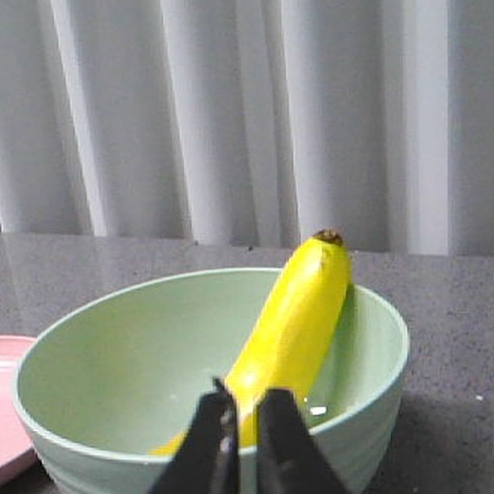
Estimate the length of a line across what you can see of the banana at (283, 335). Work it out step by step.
Real span ≈ 4.2 cm
Edges: (256, 321), (323, 357)
Apparent span = sqrt((323 - 256)^2 + (357 - 321)^2) = 76 px
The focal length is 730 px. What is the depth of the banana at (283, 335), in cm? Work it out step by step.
Depth = focal length * real span / apparent span = 730 * 4.2 / 76 = 40.3 cm
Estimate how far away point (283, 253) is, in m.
0.766
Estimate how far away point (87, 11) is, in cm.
77.7
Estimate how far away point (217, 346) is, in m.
0.460
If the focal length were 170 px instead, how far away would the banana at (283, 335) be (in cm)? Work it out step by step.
Depth = focal length * real span / apparent span = 170 * 4.2 / 76 = 9.4 cm
